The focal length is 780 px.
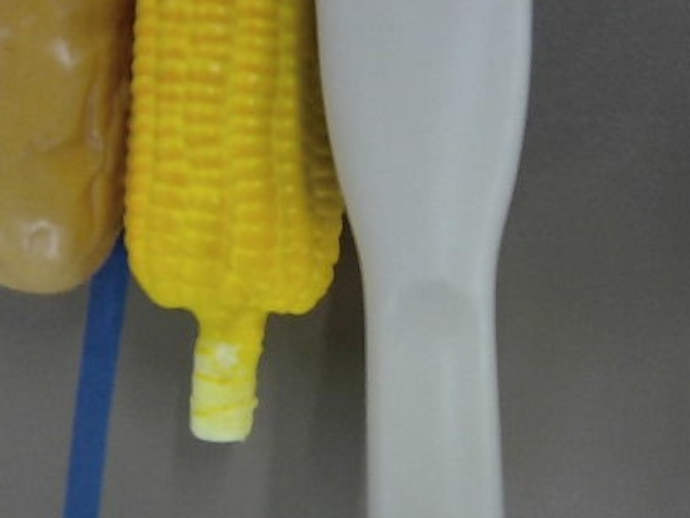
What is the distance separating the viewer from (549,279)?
0.644 feet

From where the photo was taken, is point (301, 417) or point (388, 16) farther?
point (301, 417)

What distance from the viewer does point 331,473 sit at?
21.1cm

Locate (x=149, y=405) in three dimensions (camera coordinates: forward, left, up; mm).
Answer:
(213, 53, -40)

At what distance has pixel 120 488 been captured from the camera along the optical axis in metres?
0.217

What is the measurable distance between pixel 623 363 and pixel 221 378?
0.334ft

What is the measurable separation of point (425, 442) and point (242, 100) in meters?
0.075

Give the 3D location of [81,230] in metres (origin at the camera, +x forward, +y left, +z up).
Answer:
(0.165, 0.055, 0.006)

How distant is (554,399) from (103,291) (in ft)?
0.402

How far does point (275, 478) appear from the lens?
0.213 m

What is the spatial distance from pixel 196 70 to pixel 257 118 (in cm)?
1.5

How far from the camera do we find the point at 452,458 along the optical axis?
12.8 cm

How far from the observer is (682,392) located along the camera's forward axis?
0.648ft

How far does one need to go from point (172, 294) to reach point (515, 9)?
0.290 feet

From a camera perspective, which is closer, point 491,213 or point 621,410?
point 491,213

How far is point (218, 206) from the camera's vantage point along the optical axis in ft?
0.517

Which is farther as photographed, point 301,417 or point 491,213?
point 301,417

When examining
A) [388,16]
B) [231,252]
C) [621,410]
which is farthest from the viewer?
[621,410]

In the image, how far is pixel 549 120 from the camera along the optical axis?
0.191 m

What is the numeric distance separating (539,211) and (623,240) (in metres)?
0.022

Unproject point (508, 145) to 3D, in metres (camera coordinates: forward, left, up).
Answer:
(0.133, -0.028, 0.019)

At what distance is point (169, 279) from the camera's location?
0.533ft

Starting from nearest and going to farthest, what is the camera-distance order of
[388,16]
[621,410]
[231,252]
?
[388,16] → [231,252] → [621,410]
